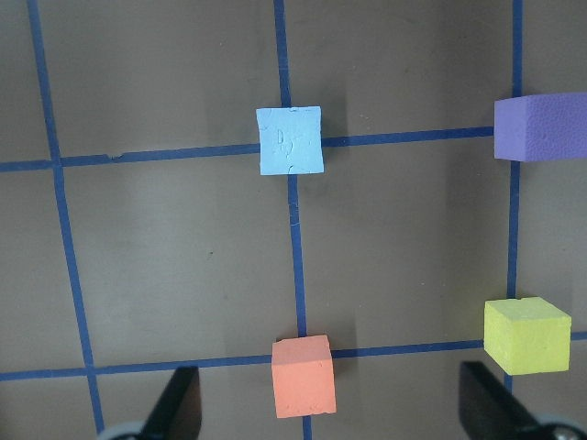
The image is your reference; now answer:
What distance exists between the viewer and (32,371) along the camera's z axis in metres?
0.490

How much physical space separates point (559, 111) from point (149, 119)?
392mm

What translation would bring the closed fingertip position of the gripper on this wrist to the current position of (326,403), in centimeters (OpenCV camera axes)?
(2.0, 12.9, 27.3)

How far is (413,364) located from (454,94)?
303 mm

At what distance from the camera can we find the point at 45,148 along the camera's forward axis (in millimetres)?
444

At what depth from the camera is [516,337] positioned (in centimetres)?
42.6

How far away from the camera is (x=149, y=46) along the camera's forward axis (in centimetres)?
42.7

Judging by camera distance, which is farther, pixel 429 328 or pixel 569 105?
pixel 429 328

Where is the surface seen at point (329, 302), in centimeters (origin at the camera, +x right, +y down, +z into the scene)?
(3.9, 9.3, 48.0)

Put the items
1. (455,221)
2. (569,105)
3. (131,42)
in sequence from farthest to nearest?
(455,221) → (131,42) → (569,105)

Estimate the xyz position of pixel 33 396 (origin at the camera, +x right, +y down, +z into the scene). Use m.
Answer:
(-0.306, 0.207, 0.496)

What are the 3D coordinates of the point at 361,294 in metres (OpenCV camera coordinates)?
(0.074, 0.084, 0.479)

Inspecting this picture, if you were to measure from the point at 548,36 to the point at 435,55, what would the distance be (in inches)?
4.57

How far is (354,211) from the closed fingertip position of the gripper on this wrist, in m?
0.313

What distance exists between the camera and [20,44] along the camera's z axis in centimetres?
42.5

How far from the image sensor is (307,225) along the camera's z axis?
464mm

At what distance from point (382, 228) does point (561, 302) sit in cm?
22.6

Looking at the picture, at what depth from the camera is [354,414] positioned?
0.505m

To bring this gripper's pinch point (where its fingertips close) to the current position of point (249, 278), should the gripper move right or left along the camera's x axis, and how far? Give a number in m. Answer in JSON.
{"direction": "left", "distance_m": 0.063}

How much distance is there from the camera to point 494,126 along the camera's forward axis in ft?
1.459

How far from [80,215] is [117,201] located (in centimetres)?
4.4

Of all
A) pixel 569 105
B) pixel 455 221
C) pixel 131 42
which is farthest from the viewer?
pixel 455 221

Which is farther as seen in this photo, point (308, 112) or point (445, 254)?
point (445, 254)

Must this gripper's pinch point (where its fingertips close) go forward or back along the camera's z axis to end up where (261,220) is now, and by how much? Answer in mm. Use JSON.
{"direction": "forward", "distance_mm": 302}

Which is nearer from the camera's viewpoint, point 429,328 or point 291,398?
point 291,398

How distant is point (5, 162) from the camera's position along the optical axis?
1.464 ft

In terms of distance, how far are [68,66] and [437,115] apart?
0.380 meters
